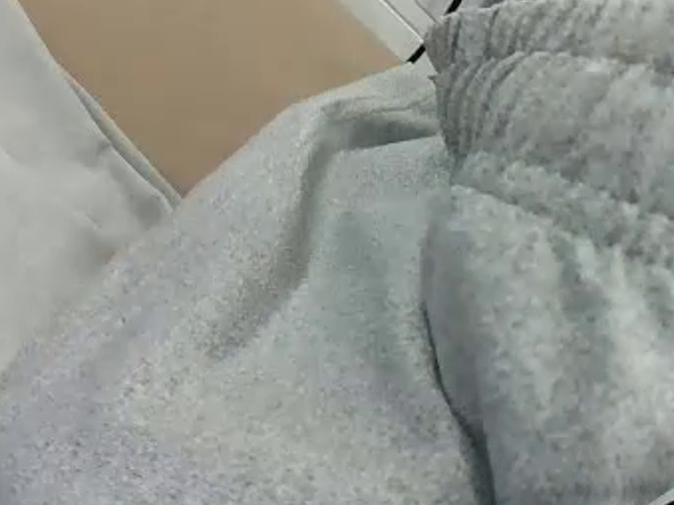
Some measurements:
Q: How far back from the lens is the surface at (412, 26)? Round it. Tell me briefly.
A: 63 inches.
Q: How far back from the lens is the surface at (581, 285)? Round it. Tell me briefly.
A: 3 inches.
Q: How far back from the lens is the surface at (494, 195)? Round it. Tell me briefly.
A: 4 inches.
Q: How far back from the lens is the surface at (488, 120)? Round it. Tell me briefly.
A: 4 inches.
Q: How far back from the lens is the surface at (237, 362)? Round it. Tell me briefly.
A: 4 inches.
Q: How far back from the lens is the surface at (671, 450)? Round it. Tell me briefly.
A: 3 inches.
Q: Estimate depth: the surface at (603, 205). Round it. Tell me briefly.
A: 3 inches or so.
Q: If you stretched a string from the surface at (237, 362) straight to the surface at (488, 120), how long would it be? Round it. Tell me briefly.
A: Best guess: 2 inches.
